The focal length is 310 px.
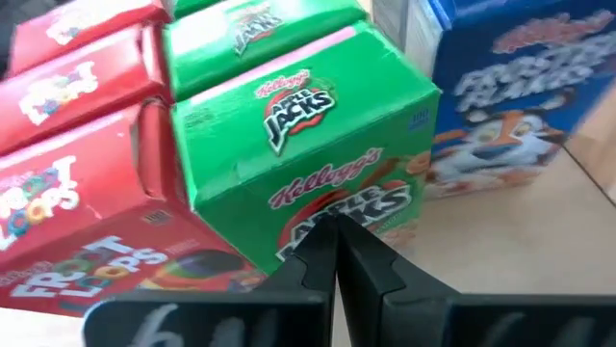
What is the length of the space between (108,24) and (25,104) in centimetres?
4.6

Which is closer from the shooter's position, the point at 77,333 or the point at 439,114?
the point at 439,114

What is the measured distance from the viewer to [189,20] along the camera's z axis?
0.387ft

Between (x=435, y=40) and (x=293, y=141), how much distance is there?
60 millimetres

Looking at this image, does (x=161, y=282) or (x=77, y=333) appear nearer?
(x=161, y=282)

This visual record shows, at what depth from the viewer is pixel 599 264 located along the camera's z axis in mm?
158

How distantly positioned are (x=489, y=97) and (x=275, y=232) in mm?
95

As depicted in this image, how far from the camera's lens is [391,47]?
90 millimetres

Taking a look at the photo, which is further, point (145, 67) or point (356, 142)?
point (145, 67)

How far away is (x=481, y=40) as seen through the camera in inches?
3.77

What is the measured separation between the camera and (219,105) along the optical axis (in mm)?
90

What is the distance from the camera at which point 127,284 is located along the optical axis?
116 mm

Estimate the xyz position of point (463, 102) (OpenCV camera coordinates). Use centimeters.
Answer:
(5.9, -2.8, 11.9)

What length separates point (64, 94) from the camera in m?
0.109

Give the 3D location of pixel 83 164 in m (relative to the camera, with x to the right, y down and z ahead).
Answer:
(-0.065, -0.004, 0.089)

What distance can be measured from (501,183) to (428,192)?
0.044 m

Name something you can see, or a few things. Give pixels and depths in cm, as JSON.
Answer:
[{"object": "blue box", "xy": [500, 96], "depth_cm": 11.8}, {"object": "red box", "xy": [88, 222], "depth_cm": 8.3}]

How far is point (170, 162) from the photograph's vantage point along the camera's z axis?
9.3 cm
